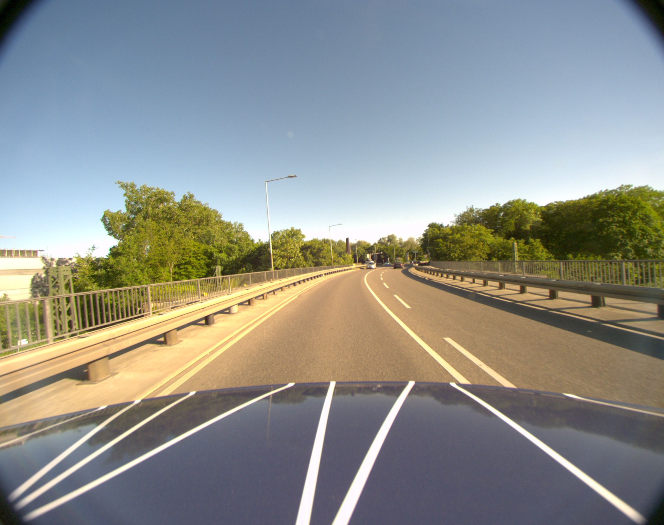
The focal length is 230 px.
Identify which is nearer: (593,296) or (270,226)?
(593,296)

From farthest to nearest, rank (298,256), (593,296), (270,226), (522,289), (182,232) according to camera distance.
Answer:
(182,232), (298,256), (270,226), (522,289), (593,296)

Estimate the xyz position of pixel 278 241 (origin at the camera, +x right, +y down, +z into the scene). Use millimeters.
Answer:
(-10285, -4338, 43346)

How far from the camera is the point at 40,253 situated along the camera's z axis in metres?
73.6

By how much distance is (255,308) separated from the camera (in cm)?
841

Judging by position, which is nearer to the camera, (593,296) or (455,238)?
(593,296)

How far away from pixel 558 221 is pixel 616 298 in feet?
256

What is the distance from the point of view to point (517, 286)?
8615 mm

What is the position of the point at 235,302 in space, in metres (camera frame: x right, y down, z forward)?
(-2.80, 1.08, 6.71)

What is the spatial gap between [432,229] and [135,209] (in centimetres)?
7939

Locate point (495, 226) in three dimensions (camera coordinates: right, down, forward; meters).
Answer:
(45.42, -10.79, 65.24)

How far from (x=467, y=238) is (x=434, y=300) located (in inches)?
1966

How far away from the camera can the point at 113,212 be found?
58.6m

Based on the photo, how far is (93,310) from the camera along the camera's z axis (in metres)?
5.63

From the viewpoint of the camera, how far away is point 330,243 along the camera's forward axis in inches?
1687

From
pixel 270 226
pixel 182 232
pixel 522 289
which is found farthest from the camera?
pixel 182 232

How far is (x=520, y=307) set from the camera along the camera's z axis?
7.73 m

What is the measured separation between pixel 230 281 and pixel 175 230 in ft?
127

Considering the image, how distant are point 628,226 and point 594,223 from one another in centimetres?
511

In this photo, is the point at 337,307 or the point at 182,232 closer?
the point at 337,307

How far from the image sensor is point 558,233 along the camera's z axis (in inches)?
2474

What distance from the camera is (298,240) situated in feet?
157

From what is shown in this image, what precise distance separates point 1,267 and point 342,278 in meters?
98.2
